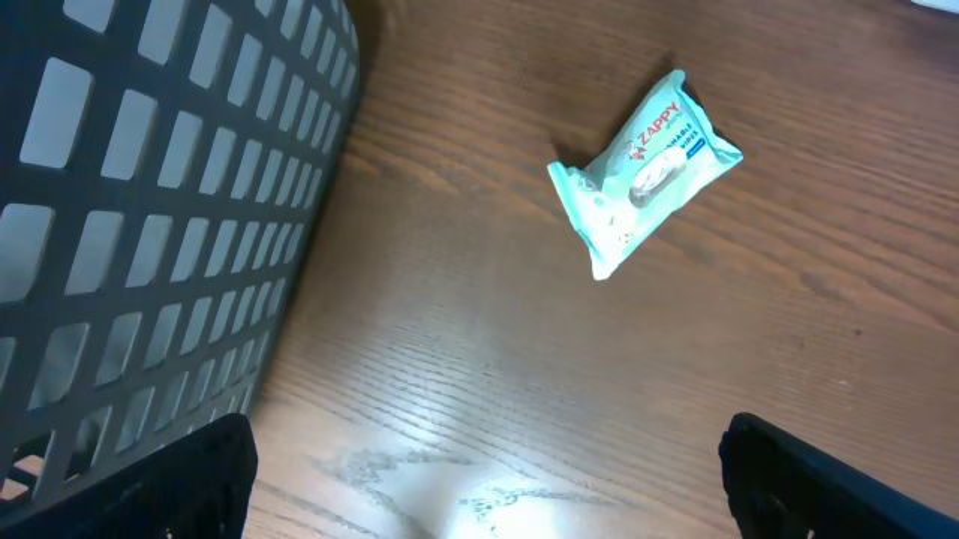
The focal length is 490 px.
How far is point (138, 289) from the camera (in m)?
0.171
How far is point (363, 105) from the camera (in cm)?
35.0
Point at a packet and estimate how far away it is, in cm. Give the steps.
Pixel: (667, 156)
Edges: (572, 225), (709, 121)
Apparent size = sqrt((709 - 572)^2 + (225 - 121)^2) = 172 px
Real size: about 10.5 cm
Depth = focal length * real size / apparent size = 490 * 10.5 / 172 = 29.9 cm
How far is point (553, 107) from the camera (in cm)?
33.9
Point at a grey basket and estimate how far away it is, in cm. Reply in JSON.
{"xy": [177, 99], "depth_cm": 15.8}
